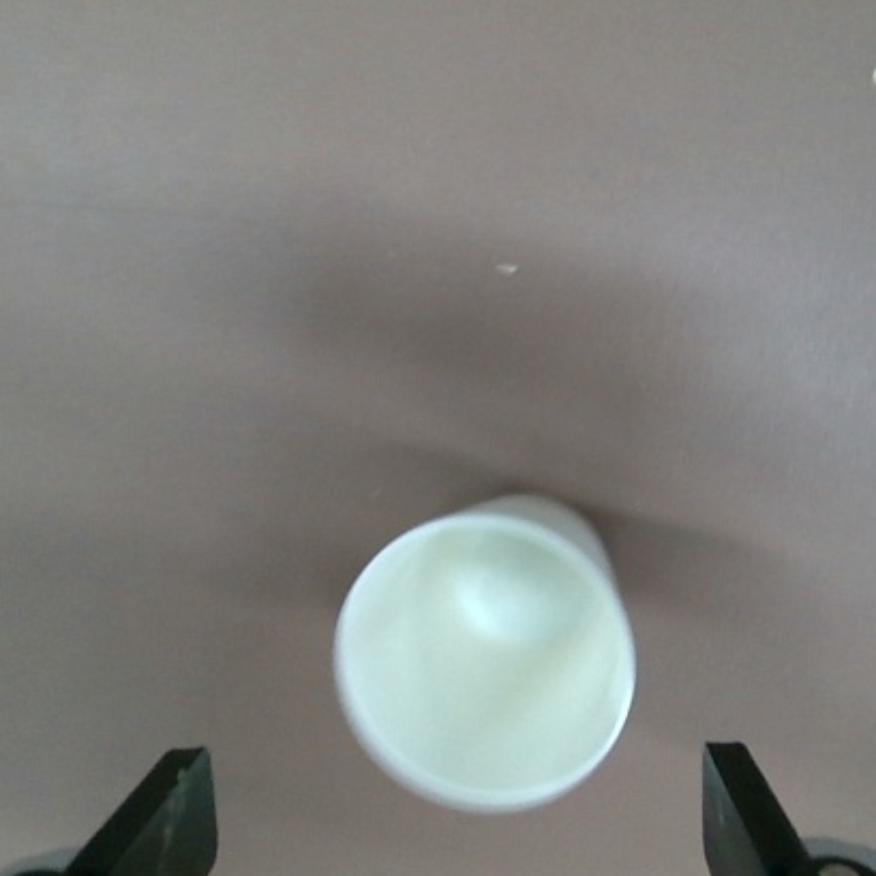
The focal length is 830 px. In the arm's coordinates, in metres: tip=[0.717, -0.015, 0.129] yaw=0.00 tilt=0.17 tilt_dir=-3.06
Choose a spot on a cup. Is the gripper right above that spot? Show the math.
Cup: pixel (487, 654)
Spot straight below the gripper: (540, 581)
Gap right in the image ~ -0.017 m
Gap up in the image ~ -0.022 m
Image right, in the arm's axes = (cos(yaw), sin(yaw)) = (cos(0.00), sin(0.00)) = (1.000, 0.000)
Image up, in the arm's axes = (-sin(yaw), cos(yaw)) = (0.000, 1.000)
Move = gap right * image right + gap up * image up = -0.017 * (1.000, 0.000) + (-0.022) * (0.000, 1.000) = (-0.017, -0.022) m
Target = tip + move = (0.717, -0.015) + (-0.017, -0.022) = (0.700, -0.037) m
Length of the move = sqrt((-0.017)**2 + (-0.022)**2) = 0.028 m
Lined up (within 0.02 m)? 0.028 >= 0.02, so no
